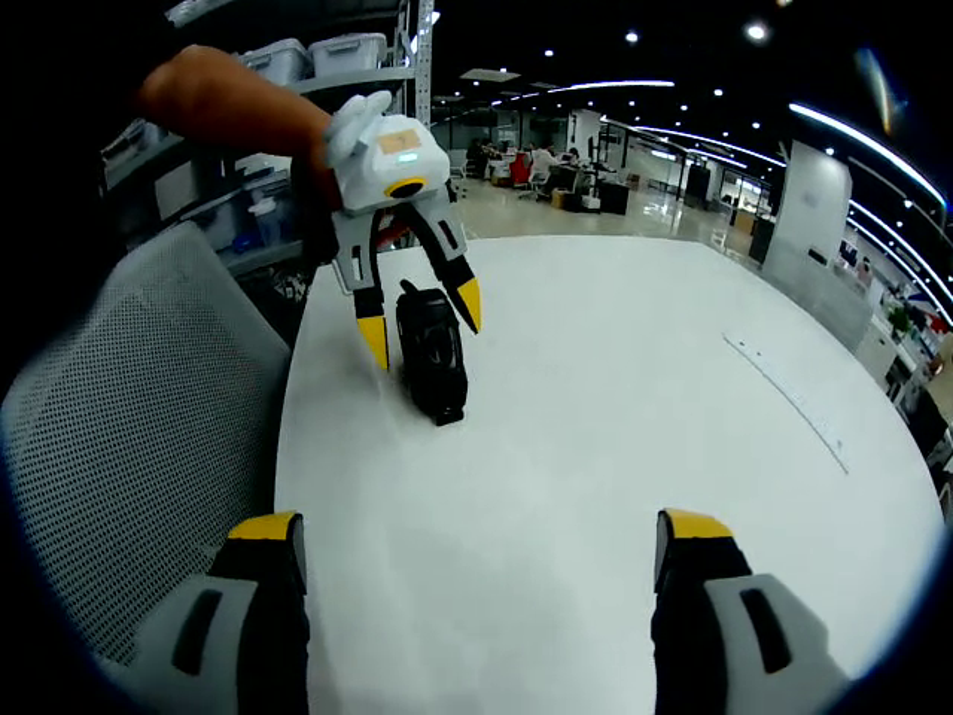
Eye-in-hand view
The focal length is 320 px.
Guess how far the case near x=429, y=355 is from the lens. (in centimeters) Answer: 23.1 cm
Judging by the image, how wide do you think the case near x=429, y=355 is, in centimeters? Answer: 4.7 cm
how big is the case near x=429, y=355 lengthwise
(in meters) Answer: 0.110 m
